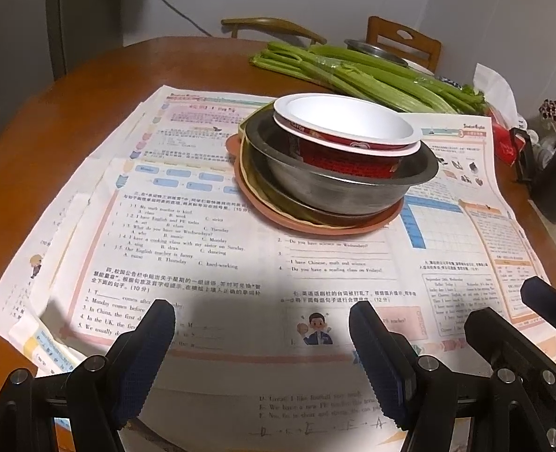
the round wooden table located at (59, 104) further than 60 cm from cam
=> No
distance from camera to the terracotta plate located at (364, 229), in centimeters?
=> Somewhere near 21.9 cm.
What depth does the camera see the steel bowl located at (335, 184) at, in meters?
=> Looks like 0.169 m.
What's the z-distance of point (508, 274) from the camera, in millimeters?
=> 252 mm, roughly.
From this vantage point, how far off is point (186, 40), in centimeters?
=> Looks like 59.5 cm.
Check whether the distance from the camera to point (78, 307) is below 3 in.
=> No
